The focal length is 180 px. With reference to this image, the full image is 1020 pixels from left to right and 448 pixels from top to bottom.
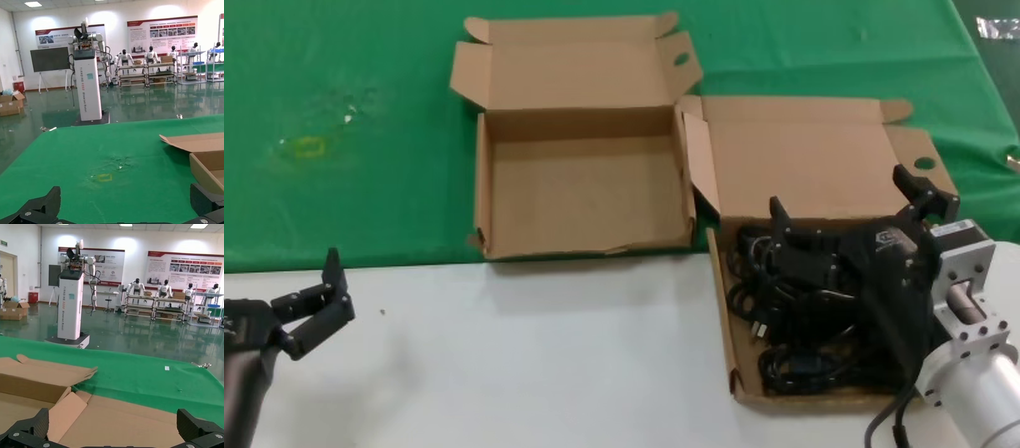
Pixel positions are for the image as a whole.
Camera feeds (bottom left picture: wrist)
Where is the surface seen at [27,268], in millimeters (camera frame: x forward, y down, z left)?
(6446, -2448, 3090)

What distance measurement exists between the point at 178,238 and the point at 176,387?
6825 millimetres

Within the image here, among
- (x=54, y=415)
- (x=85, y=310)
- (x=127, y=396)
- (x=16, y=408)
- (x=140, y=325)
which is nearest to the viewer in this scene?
(x=54, y=415)

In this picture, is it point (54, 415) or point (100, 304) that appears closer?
point (54, 415)

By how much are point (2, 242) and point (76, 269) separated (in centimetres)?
455.3

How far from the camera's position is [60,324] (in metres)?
2.541

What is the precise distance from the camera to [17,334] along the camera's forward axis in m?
3.554

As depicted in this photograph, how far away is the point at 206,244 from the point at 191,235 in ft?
1.837

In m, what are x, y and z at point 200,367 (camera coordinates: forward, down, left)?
(0.739, 0.124, -0.346)

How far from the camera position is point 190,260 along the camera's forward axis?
6.231m

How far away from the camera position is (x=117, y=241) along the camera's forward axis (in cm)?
634.6

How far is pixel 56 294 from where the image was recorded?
688.2cm

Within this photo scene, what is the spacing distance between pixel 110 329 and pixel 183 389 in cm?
398.4

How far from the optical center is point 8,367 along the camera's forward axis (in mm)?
543

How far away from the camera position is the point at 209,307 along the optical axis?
5776 mm

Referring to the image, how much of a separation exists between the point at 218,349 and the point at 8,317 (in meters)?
5.008

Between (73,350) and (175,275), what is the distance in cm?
641.0

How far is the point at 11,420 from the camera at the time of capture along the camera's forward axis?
36.9 cm

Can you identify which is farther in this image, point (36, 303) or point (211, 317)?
point (36, 303)

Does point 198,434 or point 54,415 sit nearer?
point 198,434

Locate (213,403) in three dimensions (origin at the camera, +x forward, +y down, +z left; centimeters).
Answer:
(51.7, 18.5, -27.7)

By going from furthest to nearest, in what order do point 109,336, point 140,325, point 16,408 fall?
point 140,325
point 109,336
point 16,408

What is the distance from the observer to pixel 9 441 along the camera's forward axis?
0.102 meters
